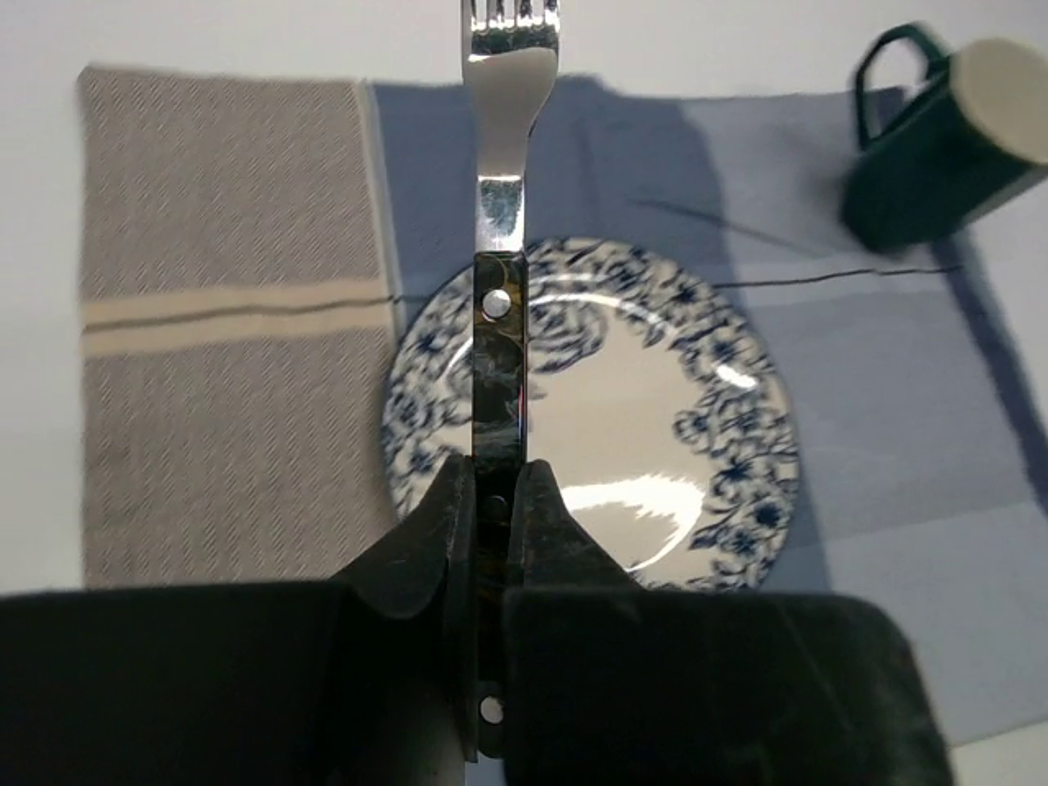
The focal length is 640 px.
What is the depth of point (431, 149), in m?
0.364
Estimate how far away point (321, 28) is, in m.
0.381
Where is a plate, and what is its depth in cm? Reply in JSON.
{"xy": [660, 424], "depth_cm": 34.1}
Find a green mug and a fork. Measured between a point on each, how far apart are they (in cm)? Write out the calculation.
Green mug: pixel (966, 146), depth ≈ 32.7 cm
Fork: pixel (511, 41), depth ≈ 14.9 cm
Gap in the image plane ≈ 23.5 cm
Depth gap = 32.7 - 14.9 = 17.8 cm
Distance = √(gap in the image plane² + depth gap²) = √(23.5² + 17.8²) = 29.5 cm
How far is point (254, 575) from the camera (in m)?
0.278
